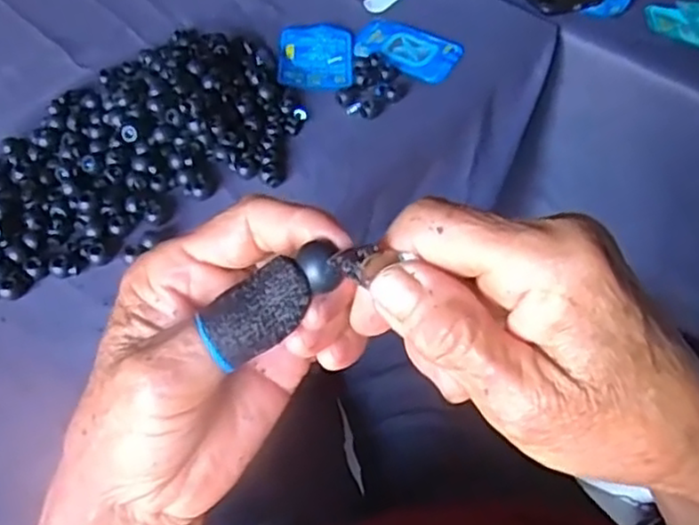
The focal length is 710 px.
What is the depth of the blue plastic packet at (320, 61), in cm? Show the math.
Edges: (278, 56), (352, 56)
True size: about 6.7 cm
Apparent size = 352 - 278 = 74 px
Distance from the camera = focal length * true size / apparent size = 710 * 6.7 / 74 = 64.3 cm
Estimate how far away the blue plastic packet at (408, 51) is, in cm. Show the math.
Edges: (358, 32), (454, 67)
True size: about 9.5 cm
Apparent size = sqrt((454 - 358)^2 + (67 - 32)^2) = 102 px
Distance from the camera = focal length * true size / apparent size = 710 * 9.5 / 102 = 66.1 cm
